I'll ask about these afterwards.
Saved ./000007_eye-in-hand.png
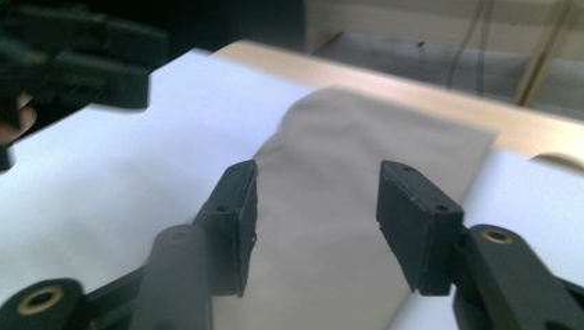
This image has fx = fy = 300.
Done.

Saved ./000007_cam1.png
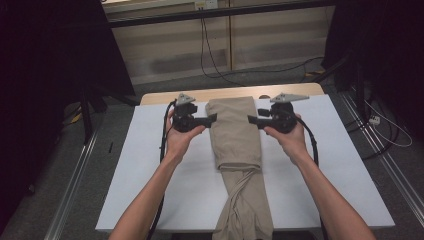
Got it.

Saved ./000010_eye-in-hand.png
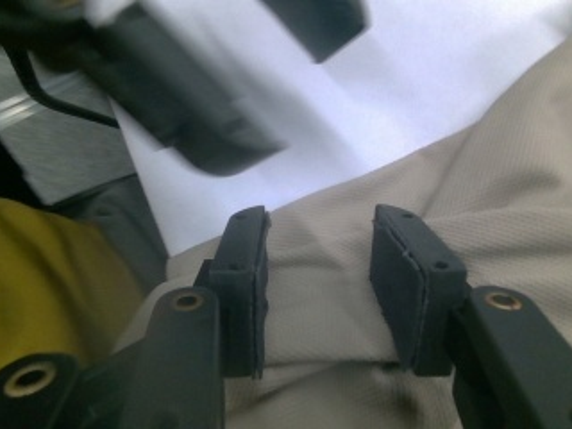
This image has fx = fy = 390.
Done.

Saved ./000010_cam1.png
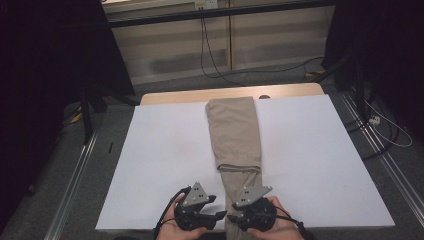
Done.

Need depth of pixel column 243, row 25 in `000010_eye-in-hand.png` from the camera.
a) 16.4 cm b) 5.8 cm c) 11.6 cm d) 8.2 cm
a)
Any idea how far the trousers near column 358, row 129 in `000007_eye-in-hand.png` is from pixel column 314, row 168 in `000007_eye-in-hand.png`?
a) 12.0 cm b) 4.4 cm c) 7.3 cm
c)
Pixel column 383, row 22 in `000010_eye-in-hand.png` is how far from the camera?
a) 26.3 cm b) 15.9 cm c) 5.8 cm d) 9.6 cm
b)
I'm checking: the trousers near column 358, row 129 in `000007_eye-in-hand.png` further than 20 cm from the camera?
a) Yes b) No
a)
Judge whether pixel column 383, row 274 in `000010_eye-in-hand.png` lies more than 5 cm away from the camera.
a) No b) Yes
b)
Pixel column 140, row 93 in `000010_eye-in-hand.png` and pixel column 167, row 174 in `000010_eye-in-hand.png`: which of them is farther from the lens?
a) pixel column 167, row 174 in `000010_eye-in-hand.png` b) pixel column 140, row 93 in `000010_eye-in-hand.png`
a)
